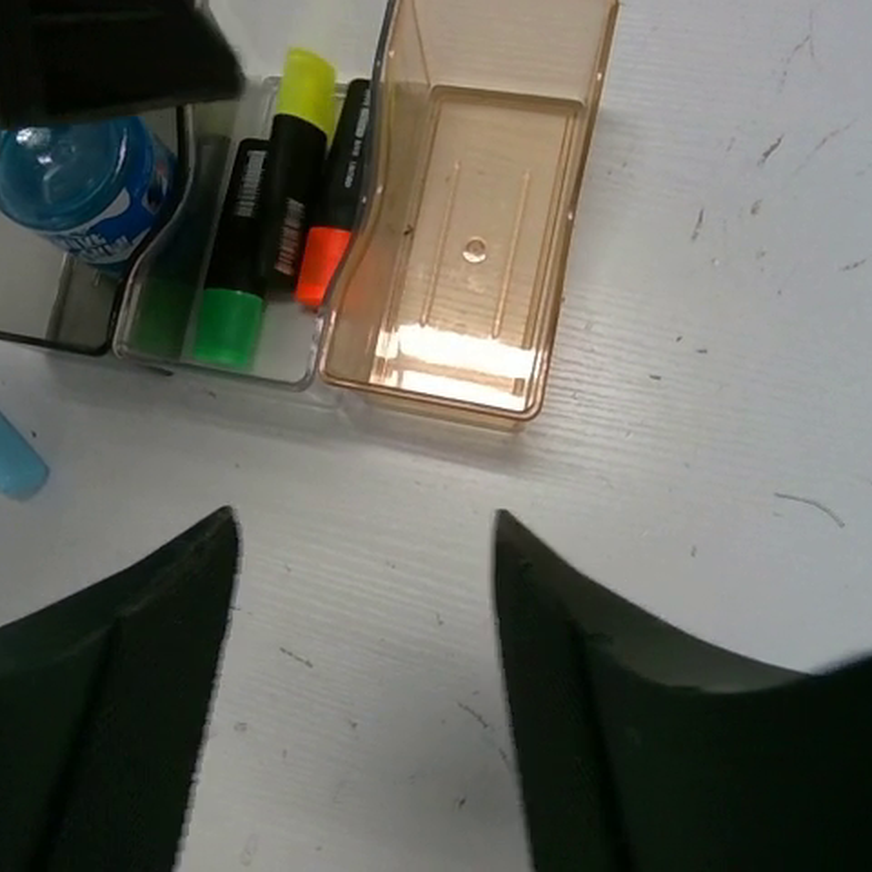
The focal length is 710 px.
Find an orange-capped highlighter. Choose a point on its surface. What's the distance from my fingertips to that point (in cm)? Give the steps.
Where the fingertips would meet: at (362, 526), depth ≈ 14.9 cm
Orange-capped highlighter: at (338, 208), depth ≈ 30.8 cm
Forward = object depth - fingertip depth = 30.8 - 14.9 = 15.9 cm
Right of the fingertips ≈ -1.7 cm
Down from the fingertips ≈ -12.0 cm
Distance = sqrt(forward^2 + right^2 + down^2) = sqrt(15.9^2 + (-1.7)^2 + (-12.0)^2) = 20.0 cm
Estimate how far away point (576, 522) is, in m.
0.298
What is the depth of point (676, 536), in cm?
29.2
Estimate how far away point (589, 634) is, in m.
0.084
